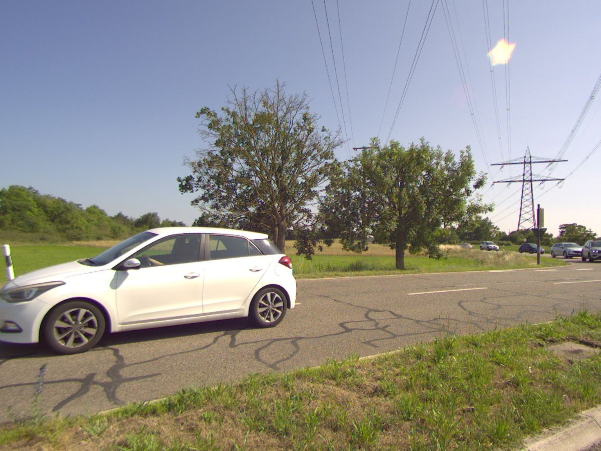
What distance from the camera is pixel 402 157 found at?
1666 cm

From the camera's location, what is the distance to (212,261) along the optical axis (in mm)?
5470

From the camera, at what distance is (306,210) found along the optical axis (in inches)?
702

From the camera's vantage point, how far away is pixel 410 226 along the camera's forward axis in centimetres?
1637

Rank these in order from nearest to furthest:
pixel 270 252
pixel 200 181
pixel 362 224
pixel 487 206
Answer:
pixel 270 252, pixel 200 181, pixel 487 206, pixel 362 224

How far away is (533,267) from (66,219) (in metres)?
82.8

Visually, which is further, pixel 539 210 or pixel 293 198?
pixel 539 210

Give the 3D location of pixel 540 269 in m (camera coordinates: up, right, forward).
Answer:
(-1.77, 10.10, 16.06)

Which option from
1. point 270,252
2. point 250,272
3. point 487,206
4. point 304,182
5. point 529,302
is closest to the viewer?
point 250,272

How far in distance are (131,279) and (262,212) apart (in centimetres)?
1085

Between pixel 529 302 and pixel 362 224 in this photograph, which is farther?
pixel 362 224

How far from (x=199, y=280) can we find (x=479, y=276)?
10.5 metres

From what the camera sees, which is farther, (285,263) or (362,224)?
(362,224)

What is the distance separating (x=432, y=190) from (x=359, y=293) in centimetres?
917

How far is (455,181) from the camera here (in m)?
17.1

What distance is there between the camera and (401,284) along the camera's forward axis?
10.4 meters

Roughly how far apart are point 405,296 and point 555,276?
26.5 feet

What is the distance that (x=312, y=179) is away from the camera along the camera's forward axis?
14116mm

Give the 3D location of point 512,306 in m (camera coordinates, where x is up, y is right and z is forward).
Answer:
(-1.55, 4.20, 7.56)

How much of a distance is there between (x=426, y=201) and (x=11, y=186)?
7903cm

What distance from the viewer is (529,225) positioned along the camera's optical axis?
77.8 feet

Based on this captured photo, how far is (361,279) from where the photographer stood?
438 inches

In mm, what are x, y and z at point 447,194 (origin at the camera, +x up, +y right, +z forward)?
(1316, 6460, 16894)
